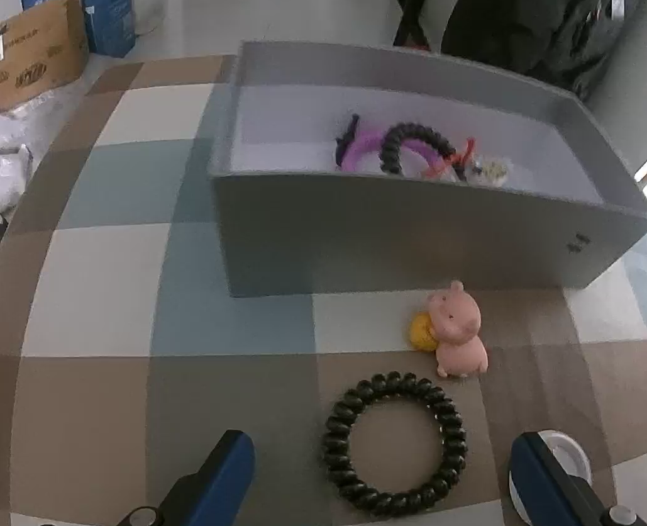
pixel 503,197 z distance from camera	11 cm.
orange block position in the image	Not found.
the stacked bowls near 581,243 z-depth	Can't see any stacked bowls.
